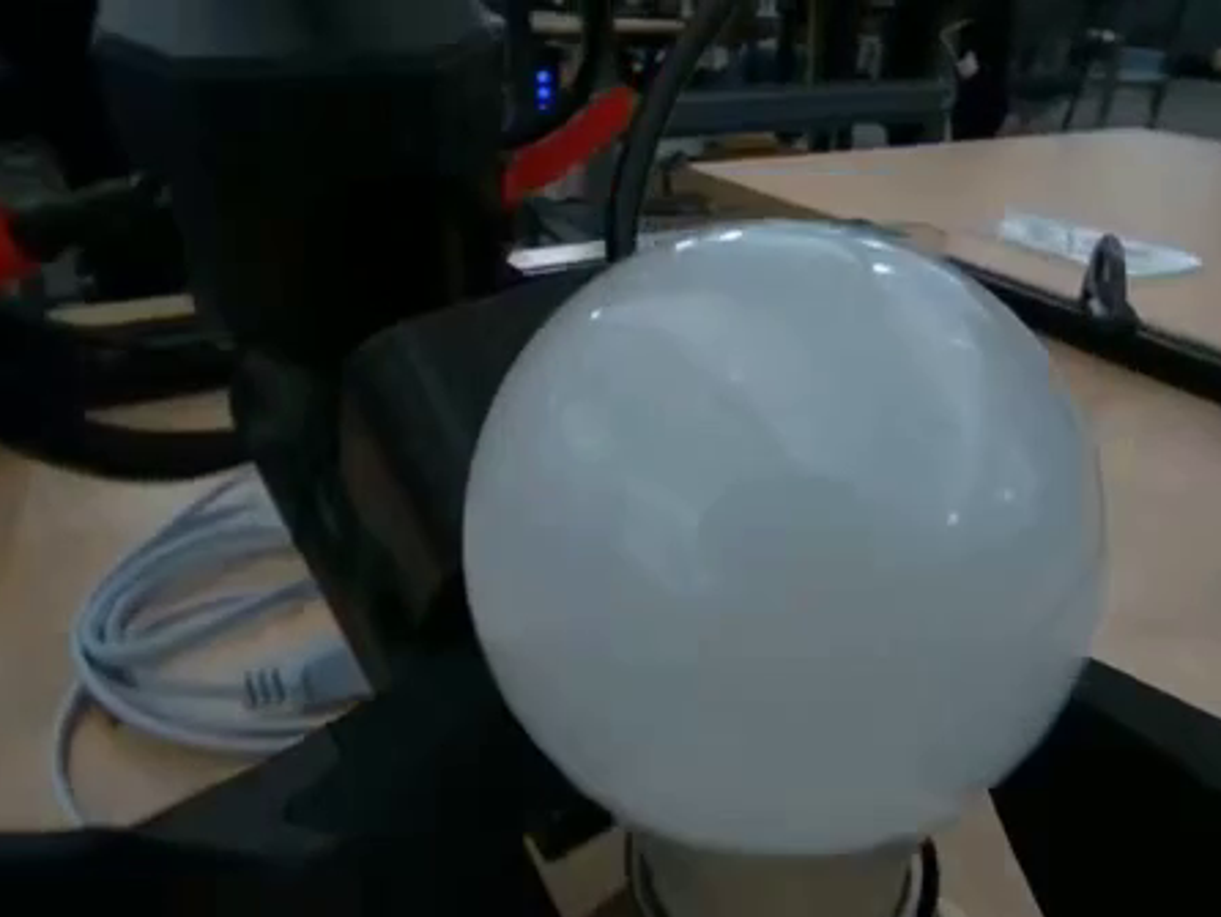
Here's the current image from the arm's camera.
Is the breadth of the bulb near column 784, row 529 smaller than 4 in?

yep

